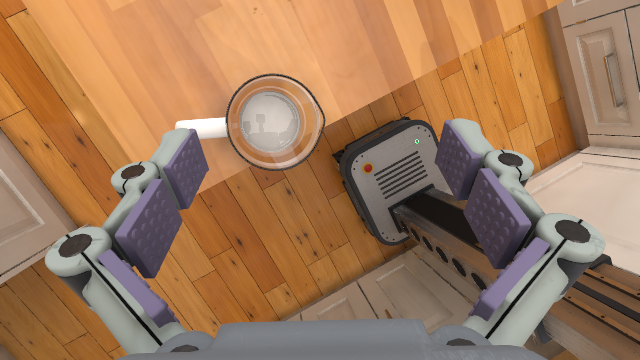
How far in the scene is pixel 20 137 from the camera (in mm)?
1204

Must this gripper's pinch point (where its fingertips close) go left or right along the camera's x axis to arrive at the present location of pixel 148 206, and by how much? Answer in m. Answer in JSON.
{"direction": "left", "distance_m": 0.055}

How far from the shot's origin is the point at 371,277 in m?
1.417

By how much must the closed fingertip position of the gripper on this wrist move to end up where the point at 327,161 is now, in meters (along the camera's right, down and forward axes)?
(0.035, -0.071, 1.313)

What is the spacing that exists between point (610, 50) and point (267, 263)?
1.754 meters

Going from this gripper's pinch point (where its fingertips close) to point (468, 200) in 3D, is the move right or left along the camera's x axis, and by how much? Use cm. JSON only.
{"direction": "right", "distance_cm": 5.5}

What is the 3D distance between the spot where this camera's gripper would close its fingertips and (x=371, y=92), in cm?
37.7

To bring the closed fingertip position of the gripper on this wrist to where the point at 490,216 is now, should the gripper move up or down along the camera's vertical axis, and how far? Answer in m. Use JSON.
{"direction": "down", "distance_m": 0.028}

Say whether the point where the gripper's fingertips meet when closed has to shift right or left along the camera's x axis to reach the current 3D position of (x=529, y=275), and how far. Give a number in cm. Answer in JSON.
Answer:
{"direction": "right", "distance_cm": 4.9}

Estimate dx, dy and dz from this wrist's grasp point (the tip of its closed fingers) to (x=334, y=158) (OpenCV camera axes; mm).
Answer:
(64, -80, 1225)

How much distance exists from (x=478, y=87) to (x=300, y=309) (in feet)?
4.693

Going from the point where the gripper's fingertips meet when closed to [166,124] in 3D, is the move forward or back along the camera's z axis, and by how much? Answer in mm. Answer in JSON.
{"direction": "forward", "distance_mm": 301}

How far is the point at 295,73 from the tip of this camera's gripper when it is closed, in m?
0.353

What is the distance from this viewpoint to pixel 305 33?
45.1 centimetres

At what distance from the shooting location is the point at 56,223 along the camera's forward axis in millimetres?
1141

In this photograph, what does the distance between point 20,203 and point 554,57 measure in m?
2.389

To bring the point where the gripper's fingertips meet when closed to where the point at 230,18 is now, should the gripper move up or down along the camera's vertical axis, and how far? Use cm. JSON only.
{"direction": "up", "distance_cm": 21.0}

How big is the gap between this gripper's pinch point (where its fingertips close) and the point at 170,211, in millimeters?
67

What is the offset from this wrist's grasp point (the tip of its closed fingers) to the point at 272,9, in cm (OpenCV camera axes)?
(-6.8, -22.7, 29.8)

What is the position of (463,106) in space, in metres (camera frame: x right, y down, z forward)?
(0.715, -0.366, 1.527)
